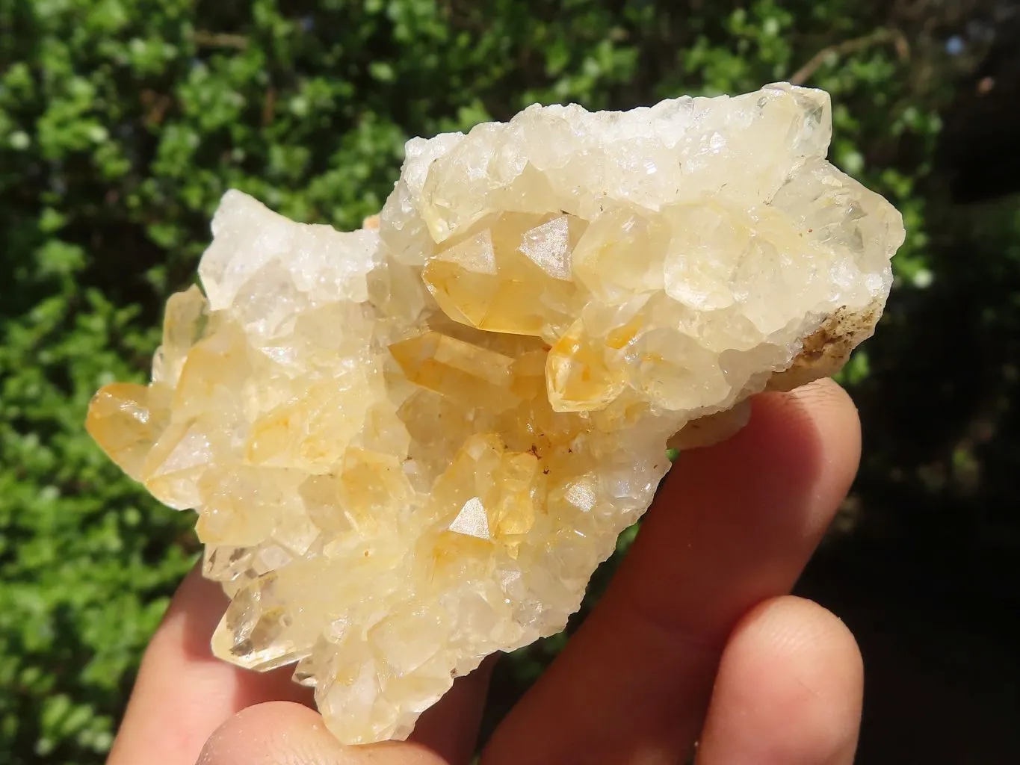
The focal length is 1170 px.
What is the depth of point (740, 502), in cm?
15.6
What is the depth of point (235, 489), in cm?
14.1
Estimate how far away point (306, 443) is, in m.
0.140
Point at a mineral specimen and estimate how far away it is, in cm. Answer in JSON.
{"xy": [486, 377], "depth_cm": 13.7}
